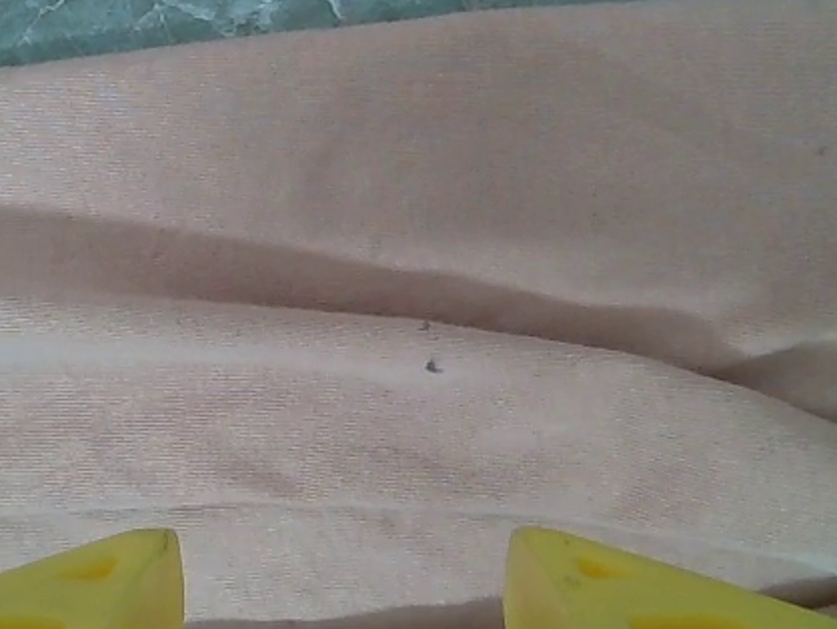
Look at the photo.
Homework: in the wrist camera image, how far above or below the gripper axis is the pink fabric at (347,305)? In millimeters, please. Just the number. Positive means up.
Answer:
3
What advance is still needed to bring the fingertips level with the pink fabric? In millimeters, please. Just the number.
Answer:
60
